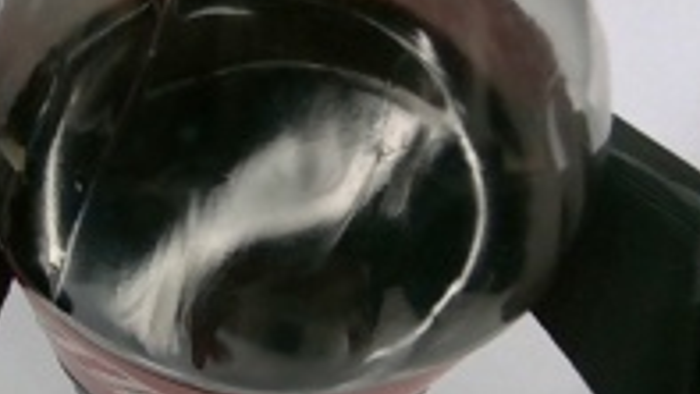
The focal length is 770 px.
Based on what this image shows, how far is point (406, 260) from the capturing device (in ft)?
0.24

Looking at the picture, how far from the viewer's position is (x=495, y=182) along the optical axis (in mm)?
74

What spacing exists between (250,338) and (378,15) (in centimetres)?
3.1

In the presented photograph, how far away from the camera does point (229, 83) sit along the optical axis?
0.06 m

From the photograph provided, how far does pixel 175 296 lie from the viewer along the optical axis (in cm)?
6.9

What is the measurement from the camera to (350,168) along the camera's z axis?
0.07 meters

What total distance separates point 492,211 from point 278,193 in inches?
0.81

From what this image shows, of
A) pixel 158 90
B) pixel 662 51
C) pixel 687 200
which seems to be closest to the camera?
pixel 158 90

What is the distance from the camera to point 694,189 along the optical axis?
89mm

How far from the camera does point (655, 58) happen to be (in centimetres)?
28.5

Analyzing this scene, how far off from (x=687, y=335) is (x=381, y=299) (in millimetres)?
34

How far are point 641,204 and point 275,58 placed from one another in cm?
4.7

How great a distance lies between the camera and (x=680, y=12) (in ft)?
0.97

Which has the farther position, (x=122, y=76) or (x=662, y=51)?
(x=662, y=51)

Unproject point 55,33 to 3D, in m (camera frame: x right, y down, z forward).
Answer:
(-0.027, -0.015, 0.066)

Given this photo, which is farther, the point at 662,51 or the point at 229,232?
the point at 662,51

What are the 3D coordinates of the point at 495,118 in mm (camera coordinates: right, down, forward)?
(13, -7, 72)

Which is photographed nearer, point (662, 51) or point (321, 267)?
point (321, 267)

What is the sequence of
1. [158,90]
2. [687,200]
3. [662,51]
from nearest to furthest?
[158,90]
[687,200]
[662,51]

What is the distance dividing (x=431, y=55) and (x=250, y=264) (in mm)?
24

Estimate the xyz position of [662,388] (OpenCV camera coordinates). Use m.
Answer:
(0.032, 0.020, 0.090)

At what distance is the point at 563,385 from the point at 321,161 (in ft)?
0.58

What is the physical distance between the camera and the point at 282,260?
0.225ft
